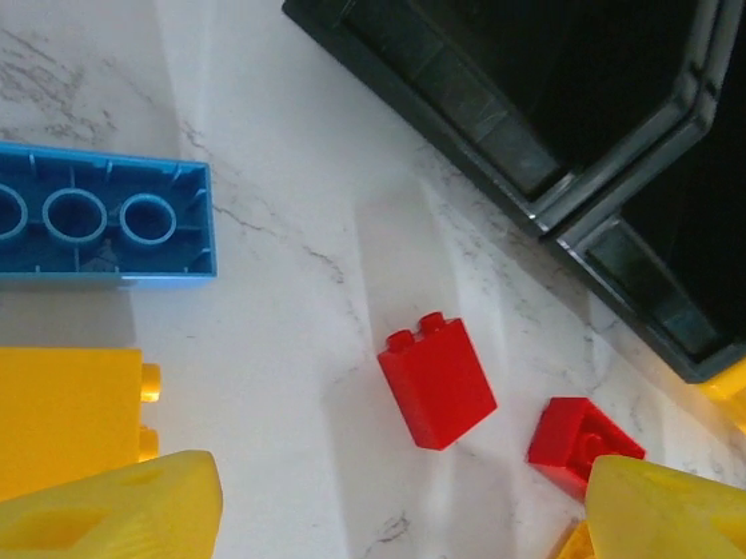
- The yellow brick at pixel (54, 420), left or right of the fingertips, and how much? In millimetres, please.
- It comes to 74 mm left.
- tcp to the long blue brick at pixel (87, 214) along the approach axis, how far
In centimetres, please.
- Close to 6 cm.
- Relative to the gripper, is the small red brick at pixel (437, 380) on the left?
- No
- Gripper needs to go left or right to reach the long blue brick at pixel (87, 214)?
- I'm going with left.
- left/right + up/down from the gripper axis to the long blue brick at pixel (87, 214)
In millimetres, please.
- Move 80 mm left and 32 mm up.
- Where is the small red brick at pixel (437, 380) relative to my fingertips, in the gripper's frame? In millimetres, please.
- Shift 11 mm right, 38 mm down and 82 mm forward.
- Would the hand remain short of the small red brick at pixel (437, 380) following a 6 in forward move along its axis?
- No
